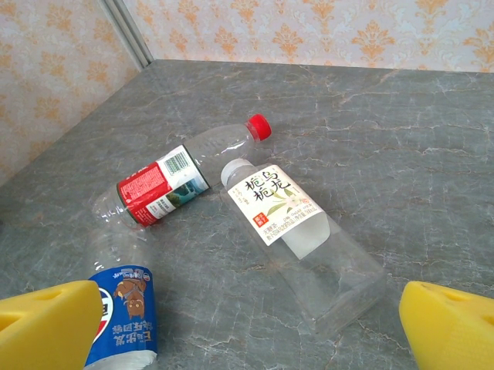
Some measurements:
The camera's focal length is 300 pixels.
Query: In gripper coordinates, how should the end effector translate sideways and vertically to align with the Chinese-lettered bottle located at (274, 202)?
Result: Shift 0.8in right and 2.5in down.
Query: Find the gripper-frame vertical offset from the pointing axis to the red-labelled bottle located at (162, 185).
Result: Move the gripper 3.0in down.
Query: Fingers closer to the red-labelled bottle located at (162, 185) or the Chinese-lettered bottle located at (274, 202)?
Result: Nearer: the Chinese-lettered bottle
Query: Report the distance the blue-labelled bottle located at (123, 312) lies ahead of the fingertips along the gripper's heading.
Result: About 4.1in.
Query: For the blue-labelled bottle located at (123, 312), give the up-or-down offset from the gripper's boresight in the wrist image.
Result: Looks like 5.1in down.
